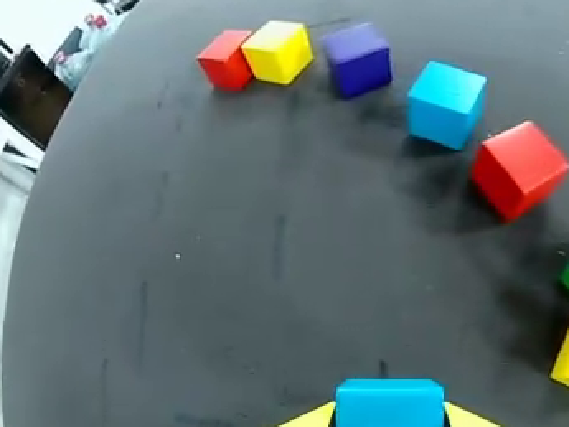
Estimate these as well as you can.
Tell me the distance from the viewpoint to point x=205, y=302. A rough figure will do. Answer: 17 cm
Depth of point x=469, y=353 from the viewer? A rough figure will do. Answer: 12 cm
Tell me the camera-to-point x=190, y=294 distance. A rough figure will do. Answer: 18 cm
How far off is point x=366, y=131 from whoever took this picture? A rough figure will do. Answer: 18 cm
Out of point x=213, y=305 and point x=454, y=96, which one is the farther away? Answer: Point x=213, y=305
